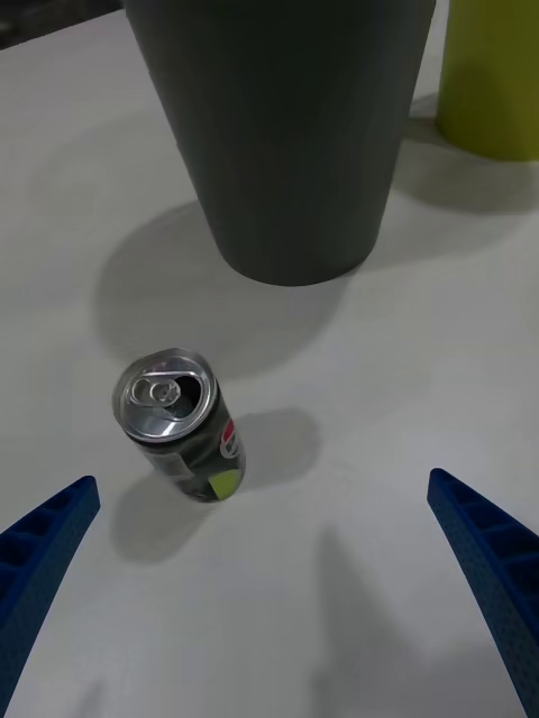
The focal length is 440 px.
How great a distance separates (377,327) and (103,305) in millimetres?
235

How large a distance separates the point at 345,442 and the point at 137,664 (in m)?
0.177

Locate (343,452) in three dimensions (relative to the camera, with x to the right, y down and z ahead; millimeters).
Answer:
(50, 61, 294)

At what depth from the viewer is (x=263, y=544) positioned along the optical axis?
0.878ft

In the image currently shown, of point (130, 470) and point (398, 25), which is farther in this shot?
point (130, 470)

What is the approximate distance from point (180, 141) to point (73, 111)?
15.02 inches

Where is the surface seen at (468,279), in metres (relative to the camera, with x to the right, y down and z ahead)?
(0.166, -0.067, 0.362)

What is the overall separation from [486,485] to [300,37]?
0.883ft

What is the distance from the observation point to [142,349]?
0.357m

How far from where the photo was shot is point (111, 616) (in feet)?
0.836

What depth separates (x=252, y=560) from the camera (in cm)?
26.4

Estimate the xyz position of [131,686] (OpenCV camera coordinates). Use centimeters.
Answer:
(-7.3, 17.6, 23.6)

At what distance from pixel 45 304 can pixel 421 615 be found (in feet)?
1.235

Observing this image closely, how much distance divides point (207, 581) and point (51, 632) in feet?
0.309

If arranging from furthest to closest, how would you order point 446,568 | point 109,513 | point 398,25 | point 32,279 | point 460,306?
1. point 32,279
2. point 460,306
3. point 109,513
4. point 446,568
5. point 398,25

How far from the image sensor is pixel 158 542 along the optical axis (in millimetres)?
275

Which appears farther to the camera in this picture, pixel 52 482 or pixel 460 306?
pixel 460 306

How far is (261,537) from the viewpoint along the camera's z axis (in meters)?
0.270

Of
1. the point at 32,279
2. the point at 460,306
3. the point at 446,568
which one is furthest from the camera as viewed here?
the point at 32,279

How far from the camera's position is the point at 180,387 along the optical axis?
0.217 meters

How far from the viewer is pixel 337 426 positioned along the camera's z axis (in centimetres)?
30.4

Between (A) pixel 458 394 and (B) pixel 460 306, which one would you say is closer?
(A) pixel 458 394

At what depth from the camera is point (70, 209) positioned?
1.532 ft
